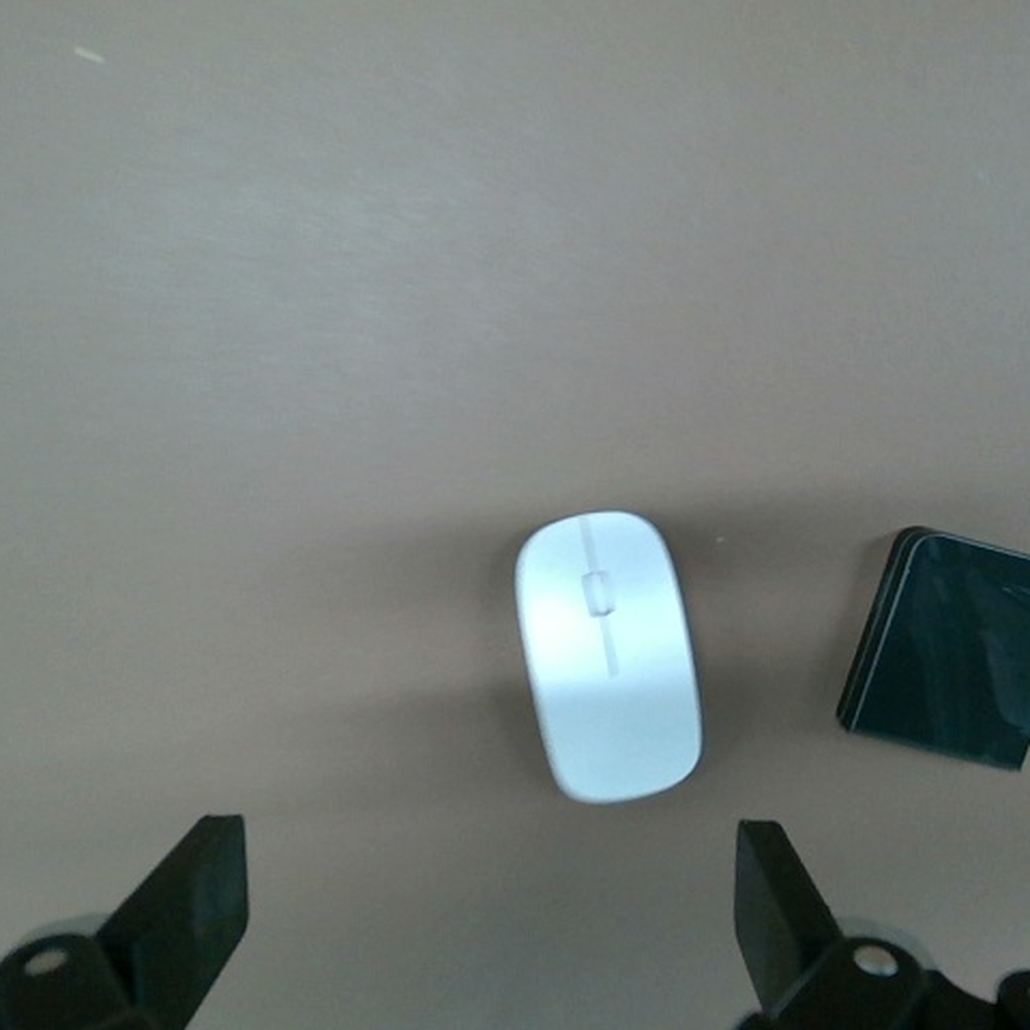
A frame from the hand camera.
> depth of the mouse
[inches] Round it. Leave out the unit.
12
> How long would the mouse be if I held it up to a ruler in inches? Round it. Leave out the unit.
4
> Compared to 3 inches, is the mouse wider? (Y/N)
N
